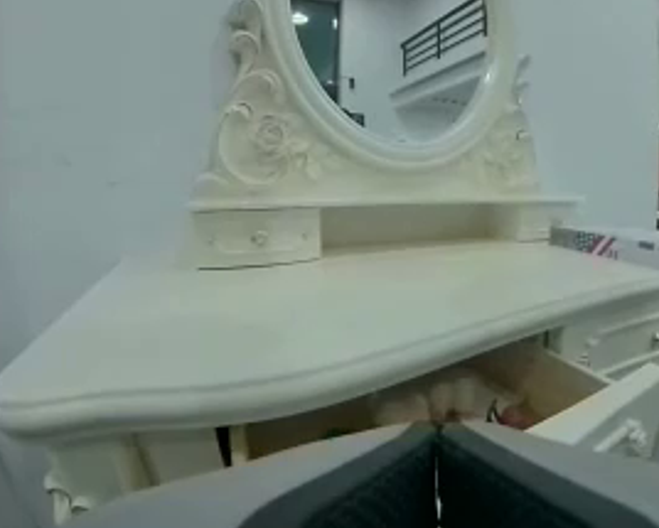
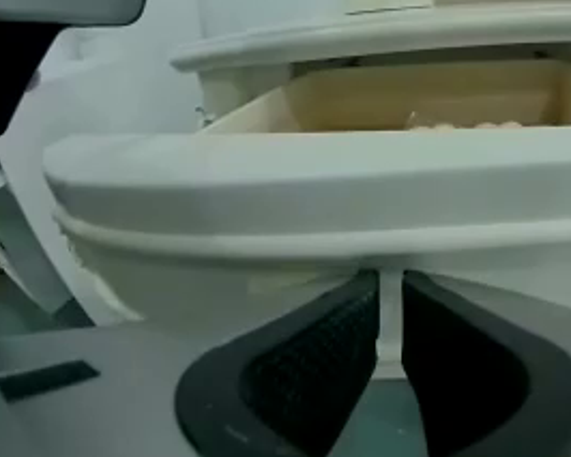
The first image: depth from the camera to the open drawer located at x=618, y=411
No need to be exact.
191 millimetres.

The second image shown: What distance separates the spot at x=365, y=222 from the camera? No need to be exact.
105 millimetres.

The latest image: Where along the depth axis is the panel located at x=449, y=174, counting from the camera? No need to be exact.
87 millimetres.

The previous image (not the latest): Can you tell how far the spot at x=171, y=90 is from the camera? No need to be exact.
586 millimetres.

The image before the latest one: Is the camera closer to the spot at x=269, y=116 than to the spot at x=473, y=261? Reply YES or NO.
NO.

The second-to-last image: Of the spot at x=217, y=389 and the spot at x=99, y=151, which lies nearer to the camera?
The spot at x=217, y=389.

